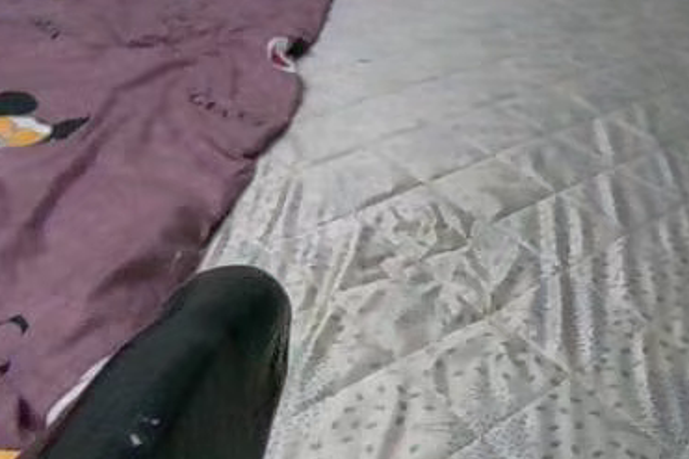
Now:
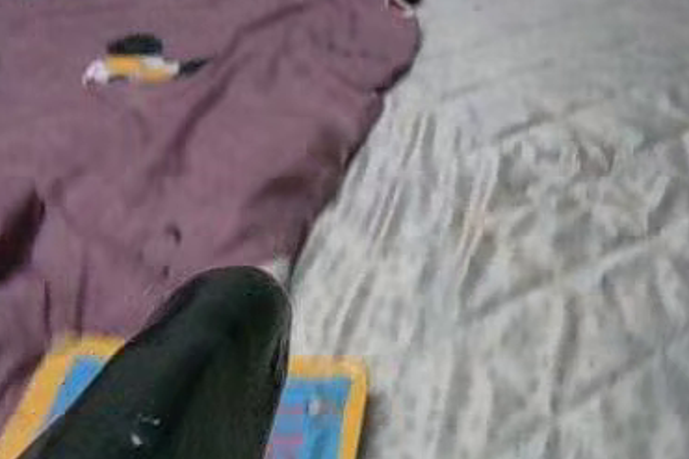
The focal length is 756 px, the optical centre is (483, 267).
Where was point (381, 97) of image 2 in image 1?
[253, 162]
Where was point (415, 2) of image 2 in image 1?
[299, 56]
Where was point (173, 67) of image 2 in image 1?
[45, 129]
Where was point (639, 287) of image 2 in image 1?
[471, 369]
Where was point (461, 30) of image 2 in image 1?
[343, 85]
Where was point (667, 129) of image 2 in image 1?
[526, 197]
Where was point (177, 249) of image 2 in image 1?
[20, 343]
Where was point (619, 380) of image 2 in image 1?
out of view
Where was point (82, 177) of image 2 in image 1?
out of view
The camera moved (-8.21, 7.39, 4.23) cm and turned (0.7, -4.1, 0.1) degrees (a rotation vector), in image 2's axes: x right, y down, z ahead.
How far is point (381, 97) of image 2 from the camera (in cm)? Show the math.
Match in image 1: (253, 162)
Lens distortion: small
Corrected for the turn = (253, 162) rotated by (-0.7, 4.1, -0.1) degrees = (311, 174)
Disparity in y = 174 − 97 = 77 px
Pixels from centre = 174 − 267 = -93 px
Depth = (focal length × move down − pixels from centre × move ahead) ÷ disparity = (756 × 7.39 − (-93) × 4.23) ÷ 77 = (5586.84 − (-393.39)) ÷ 77 = 5980.23 ÷ 77 = 77.7 cm
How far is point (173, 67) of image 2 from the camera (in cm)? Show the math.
Match in image 1: (45, 129)
Lens distortion: small
Corrected for the turn = (45, 129) rotated by (-0.7, 4.1, -0.1) degrees = (115, 144)
Disparity in y = 144 − 67 = 77 px
Pixels from centre = 144 − 267 = -123 px
Depth = (focal length × move down − pixels from centre × move ahead) ÷ disparity = (756 × 7.39 − (-123) × 4.23) ÷ 77 = (5586.84 − (-520.29)) ÷ 77 = 6107.13 ÷ 77 = 79.3 cm
